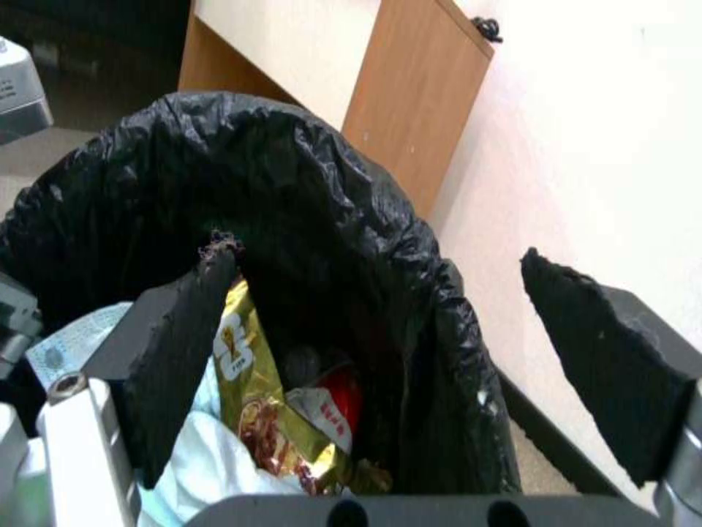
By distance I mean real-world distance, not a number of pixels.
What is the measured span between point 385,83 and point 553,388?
1.775 feet

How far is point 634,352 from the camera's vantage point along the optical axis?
0.081 meters

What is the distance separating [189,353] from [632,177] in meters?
0.712

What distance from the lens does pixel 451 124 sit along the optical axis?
590 mm

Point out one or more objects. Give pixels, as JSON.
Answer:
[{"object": "gold snack wrapper", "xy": [256, 396]}, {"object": "red packet", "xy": [344, 398]}]

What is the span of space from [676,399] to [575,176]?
0.665 meters

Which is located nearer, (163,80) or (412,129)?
(412,129)

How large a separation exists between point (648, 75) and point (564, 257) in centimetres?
24.2

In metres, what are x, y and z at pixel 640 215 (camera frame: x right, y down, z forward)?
(0.470, -0.059, 0.577)

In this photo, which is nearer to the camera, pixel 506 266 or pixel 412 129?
pixel 412 129

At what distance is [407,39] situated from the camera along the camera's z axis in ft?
1.396

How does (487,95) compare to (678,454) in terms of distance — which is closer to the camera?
(678,454)

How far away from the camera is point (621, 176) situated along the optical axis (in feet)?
1.934

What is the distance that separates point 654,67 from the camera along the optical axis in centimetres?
55.4

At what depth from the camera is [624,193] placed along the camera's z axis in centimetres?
58.9

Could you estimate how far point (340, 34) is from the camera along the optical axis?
0.407m

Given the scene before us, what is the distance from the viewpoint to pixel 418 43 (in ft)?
1.446

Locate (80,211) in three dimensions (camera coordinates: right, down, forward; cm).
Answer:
(-12.0, -1.8, 15.9)
